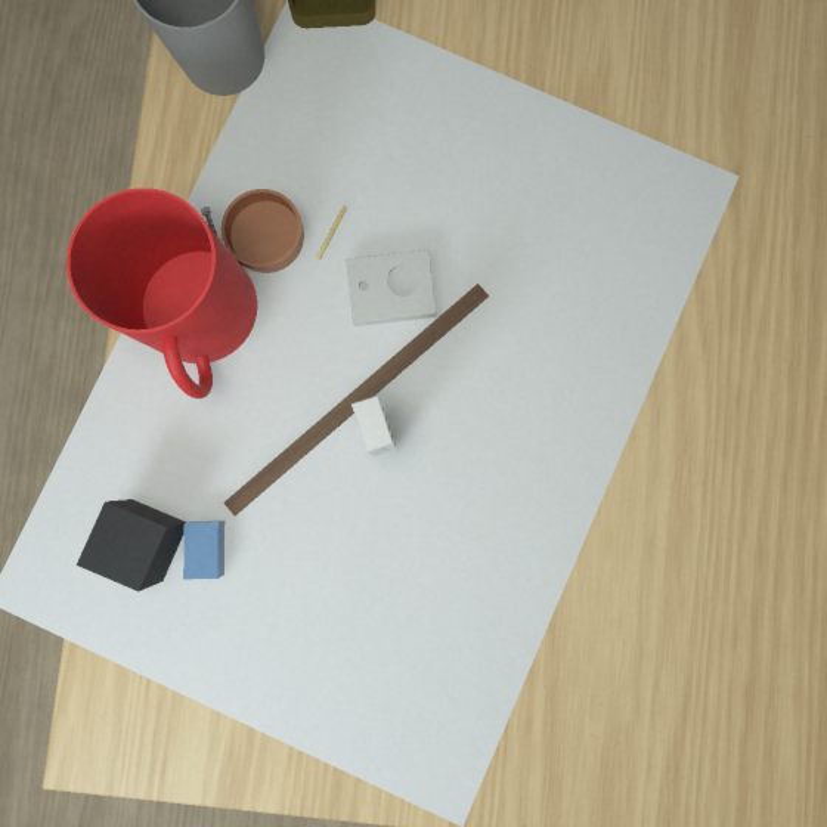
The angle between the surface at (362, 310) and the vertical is 90°.
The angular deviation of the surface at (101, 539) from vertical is 90°.
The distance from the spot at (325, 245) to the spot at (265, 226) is 50 mm.
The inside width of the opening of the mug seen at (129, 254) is 88 mm.
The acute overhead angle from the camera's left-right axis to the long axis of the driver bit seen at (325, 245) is 64°.
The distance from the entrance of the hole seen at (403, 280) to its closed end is 4 mm.
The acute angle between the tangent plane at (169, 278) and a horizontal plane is 0°.
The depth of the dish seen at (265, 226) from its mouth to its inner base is 16 mm.
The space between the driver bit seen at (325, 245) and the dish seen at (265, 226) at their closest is 13 mm.
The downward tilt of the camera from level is 85°.
